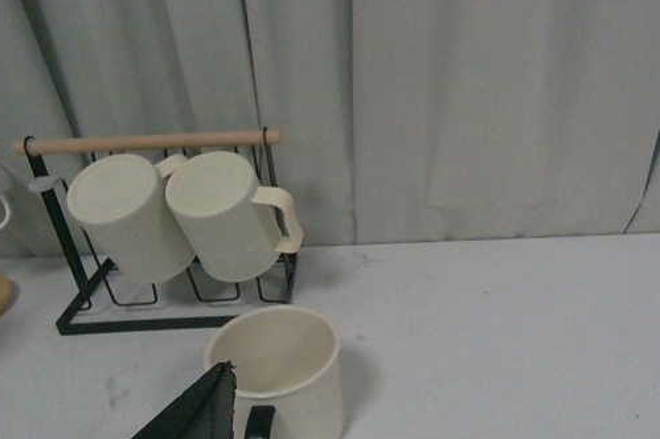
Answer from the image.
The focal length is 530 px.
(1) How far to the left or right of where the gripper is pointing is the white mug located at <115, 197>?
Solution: 9.1 inches to the left.
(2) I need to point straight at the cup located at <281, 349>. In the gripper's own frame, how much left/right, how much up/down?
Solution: 3.7 inches to the left; 8.7 inches down.
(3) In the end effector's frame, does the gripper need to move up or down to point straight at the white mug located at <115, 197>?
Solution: Down.
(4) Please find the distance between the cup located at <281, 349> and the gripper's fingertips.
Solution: 13.8 inches.
